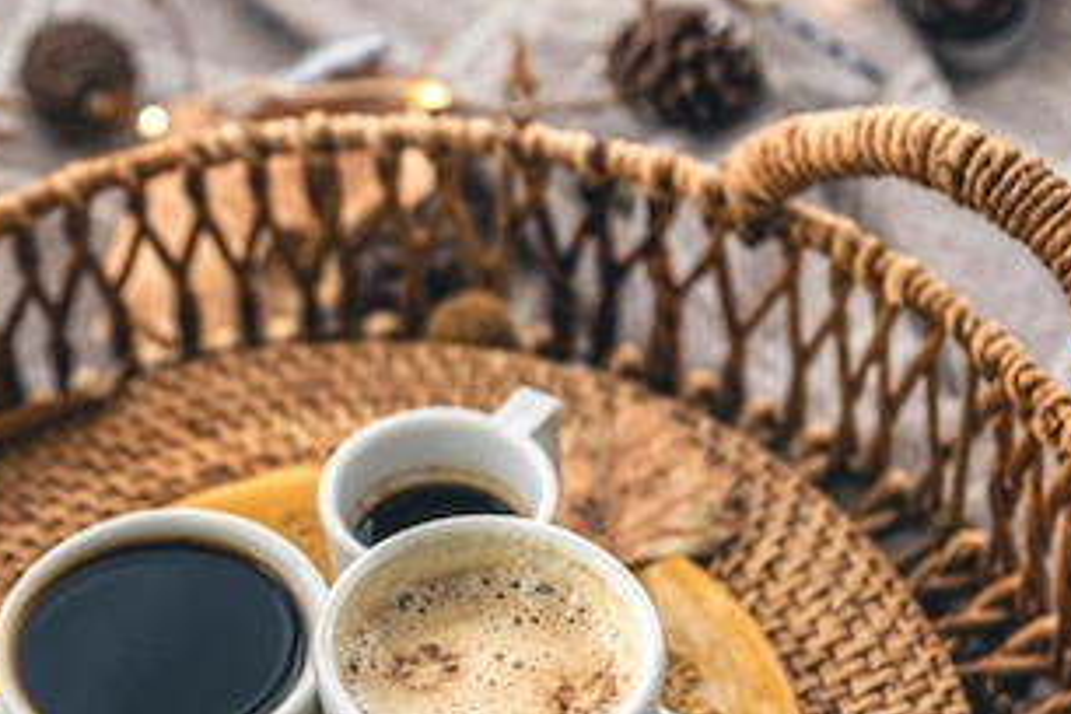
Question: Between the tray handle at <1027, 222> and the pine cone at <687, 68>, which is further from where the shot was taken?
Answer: The pine cone lies farther out.

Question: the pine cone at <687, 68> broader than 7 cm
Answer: Nope

